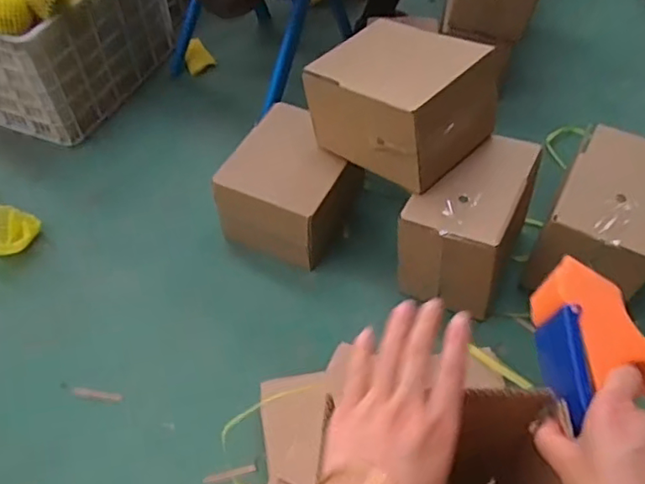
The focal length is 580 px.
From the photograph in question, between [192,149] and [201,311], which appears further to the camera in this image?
[192,149]

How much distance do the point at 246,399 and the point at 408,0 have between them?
127.7 cm

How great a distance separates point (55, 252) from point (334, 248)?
1.855 feet

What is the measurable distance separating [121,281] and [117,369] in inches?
7.48

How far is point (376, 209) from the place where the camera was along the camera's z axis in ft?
3.701

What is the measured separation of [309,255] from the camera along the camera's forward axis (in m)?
1.064

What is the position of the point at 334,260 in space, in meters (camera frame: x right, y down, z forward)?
(0.023, 0.036, 1.096)

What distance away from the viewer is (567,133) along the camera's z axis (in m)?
1.299

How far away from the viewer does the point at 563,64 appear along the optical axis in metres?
1.296

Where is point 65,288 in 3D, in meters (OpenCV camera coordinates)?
(-0.493, 0.089, 1.083)

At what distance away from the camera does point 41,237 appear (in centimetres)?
117.2

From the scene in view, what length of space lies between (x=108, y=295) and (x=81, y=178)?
0.393 metres

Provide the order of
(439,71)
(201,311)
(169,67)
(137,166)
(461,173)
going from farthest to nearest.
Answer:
1. (169,67)
2. (137,166)
3. (201,311)
4. (461,173)
5. (439,71)

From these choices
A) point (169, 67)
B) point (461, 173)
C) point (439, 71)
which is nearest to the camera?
point (439, 71)

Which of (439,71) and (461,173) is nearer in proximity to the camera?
(439,71)

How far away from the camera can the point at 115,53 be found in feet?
4.448

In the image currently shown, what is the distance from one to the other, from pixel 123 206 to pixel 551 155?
0.928 m

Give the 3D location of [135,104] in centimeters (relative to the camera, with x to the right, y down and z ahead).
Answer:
(-49.3, -36.2, 149.8)

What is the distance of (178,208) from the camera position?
123.5cm

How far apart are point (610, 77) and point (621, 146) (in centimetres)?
44.0

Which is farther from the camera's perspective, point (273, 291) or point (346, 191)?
point (346, 191)

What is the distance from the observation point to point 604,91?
130.8cm

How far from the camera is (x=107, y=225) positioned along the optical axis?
3.941 ft
